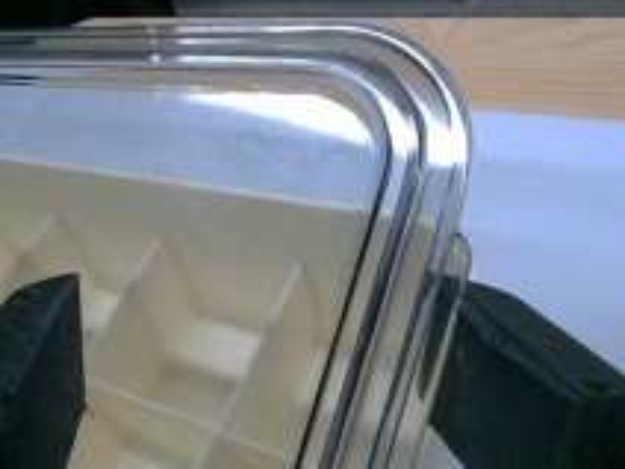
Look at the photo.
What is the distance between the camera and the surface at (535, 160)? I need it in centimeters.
29.0 cm.
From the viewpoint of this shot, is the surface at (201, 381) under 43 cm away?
Yes.
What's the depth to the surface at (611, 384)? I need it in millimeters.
75 mm.
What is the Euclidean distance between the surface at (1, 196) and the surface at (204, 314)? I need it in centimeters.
10.5 cm.
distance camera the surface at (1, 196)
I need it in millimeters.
266 mm.
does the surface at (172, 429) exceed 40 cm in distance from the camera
No.
